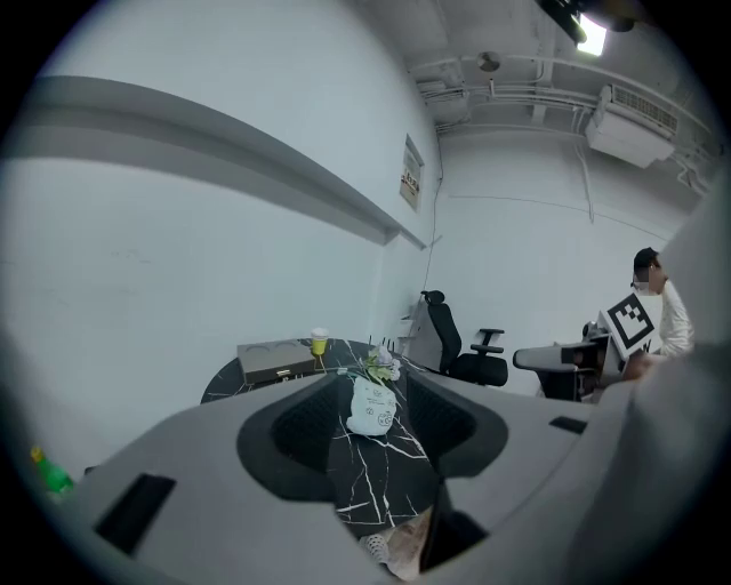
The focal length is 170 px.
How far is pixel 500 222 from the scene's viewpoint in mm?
1489

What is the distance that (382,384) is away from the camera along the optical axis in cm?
55.9

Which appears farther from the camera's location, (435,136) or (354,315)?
(435,136)

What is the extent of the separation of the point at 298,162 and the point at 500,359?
2.08m

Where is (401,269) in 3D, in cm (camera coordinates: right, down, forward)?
(27.4, -18.2, 149.2)

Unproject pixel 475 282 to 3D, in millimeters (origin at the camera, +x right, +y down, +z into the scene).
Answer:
(1106, -73, 1645)

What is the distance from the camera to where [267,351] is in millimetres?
543

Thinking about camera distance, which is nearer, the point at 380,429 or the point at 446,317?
the point at 380,429

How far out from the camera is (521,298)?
1.39 metres

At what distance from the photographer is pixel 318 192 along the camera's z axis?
76.0 centimetres

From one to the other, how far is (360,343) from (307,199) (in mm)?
766

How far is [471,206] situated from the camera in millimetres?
1646

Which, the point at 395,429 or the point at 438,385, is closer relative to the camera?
the point at 438,385

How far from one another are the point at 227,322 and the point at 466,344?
6.595ft

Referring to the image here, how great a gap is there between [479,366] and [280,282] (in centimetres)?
145.0

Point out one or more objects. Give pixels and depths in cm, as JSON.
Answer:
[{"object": "pouch", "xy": [372, 409], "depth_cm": 37.1}]

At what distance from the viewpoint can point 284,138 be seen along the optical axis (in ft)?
1.37

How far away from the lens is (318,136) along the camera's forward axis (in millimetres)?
510
